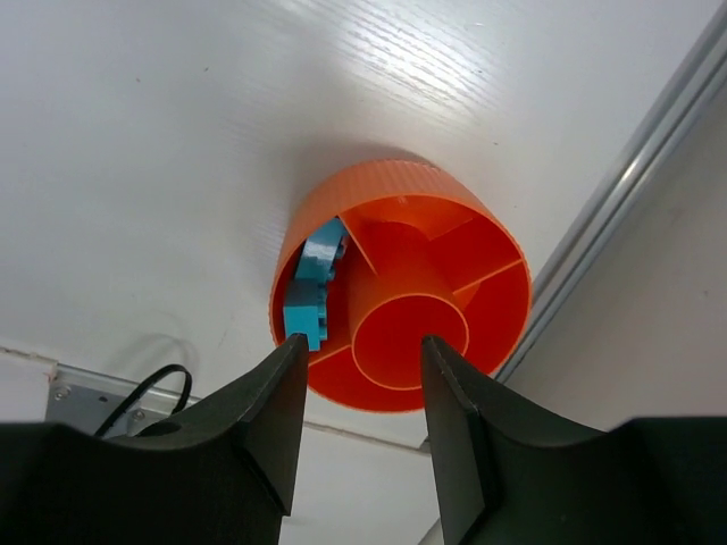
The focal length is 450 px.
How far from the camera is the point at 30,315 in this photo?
13.09 inches

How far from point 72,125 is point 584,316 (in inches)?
16.31

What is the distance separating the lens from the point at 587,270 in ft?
1.32

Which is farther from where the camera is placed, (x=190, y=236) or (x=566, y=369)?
(x=566, y=369)

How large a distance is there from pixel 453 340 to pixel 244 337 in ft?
0.62

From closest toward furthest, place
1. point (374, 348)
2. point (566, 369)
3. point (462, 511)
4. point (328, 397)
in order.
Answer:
point (462, 511)
point (374, 348)
point (328, 397)
point (566, 369)

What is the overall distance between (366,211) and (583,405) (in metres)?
0.25

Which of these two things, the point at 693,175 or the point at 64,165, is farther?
the point at 693,175

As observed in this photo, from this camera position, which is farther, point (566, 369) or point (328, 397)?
point (566, 369)

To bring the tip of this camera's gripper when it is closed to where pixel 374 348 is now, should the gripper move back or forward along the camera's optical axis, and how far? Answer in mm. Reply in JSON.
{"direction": "forward", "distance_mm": 102}

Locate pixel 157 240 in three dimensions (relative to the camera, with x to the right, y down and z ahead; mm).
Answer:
(-151, -27, 314)

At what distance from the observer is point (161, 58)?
0.26m

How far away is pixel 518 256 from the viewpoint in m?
0.24

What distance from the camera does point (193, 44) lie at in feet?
0.85

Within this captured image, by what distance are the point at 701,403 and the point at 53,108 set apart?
0.44m

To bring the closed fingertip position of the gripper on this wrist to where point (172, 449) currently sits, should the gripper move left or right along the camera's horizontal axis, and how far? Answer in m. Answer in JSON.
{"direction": "left", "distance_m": 0.018}

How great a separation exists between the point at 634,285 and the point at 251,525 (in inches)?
14.40

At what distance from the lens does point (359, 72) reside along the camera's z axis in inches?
10.78

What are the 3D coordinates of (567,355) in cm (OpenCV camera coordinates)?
(17.7, 7.0, 40.2)

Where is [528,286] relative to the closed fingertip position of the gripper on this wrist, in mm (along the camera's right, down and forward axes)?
(90, -17, 99)

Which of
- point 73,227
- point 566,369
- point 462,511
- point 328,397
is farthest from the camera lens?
point 566,369

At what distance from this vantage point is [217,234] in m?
0.32

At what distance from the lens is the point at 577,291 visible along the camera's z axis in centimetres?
41.0

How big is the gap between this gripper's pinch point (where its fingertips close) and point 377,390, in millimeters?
147

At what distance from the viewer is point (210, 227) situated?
0.31 meters

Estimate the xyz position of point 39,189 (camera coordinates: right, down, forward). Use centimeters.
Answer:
(-21.7, -5.8, 28.9)

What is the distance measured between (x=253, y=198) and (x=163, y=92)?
0.08 meters
